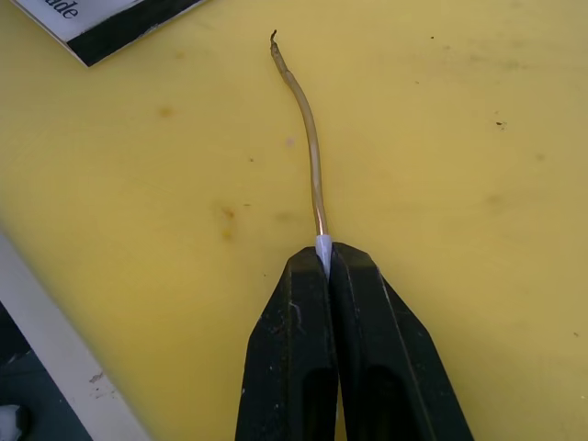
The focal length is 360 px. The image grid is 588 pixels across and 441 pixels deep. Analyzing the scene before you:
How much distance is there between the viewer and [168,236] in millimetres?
106

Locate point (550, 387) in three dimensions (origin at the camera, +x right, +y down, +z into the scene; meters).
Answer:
(0.068, 0.045, 0.093)

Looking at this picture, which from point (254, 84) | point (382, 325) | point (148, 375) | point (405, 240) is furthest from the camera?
point (254, 84)

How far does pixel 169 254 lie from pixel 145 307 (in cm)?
1.6

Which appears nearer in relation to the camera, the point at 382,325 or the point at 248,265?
the point at 382,325

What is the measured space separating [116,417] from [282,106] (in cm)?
10.6

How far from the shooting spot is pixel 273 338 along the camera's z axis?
6.6cm

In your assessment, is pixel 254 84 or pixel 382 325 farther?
pixel 254 84

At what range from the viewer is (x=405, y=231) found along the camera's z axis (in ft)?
0.363

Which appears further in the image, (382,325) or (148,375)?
(148,375)

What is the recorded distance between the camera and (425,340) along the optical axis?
6.6 cm

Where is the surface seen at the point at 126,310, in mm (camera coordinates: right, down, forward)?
(-46, 25, 97)

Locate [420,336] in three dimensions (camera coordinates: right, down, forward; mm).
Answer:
(24, 23, 67)

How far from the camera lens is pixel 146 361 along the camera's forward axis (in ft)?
0.298

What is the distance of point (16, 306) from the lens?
0.319 feet

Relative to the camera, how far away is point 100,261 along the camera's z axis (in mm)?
102

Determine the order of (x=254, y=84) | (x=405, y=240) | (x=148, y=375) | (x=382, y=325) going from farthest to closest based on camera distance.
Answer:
(x=254, y=84)
(x=405, y=240)
(x=148, y=375)
(x=382, y=325)

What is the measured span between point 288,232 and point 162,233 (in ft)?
0.125

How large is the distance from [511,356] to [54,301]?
127mm

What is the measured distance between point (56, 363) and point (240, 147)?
0.081 m

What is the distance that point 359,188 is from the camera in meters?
0.116

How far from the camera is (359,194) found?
0.115m
